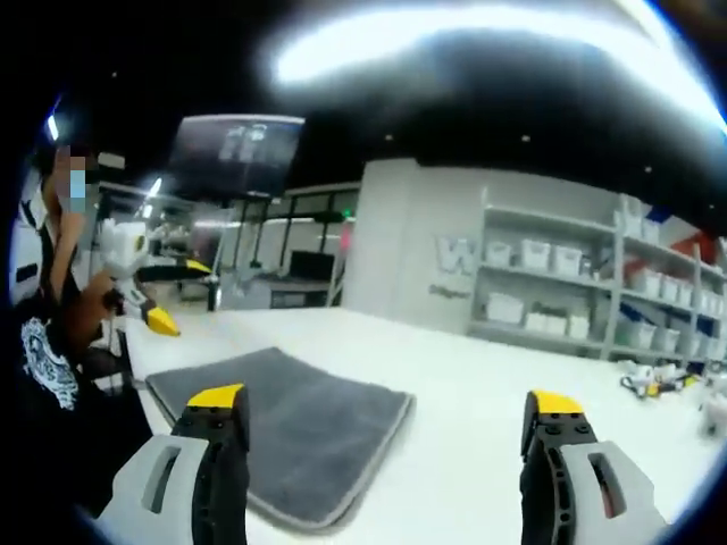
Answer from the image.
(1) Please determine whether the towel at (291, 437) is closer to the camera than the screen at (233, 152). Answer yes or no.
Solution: Yes
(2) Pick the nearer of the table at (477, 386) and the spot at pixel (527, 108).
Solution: table at (477, 386)
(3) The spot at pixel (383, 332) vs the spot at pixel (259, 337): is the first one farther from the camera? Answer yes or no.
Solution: Yes
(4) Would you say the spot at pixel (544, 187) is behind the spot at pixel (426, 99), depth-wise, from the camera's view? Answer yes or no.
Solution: Yes
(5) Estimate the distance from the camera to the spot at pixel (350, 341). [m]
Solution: 0.759
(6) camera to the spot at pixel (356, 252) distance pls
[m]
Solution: 3.095
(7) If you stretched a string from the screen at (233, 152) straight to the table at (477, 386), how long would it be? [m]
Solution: 1.097
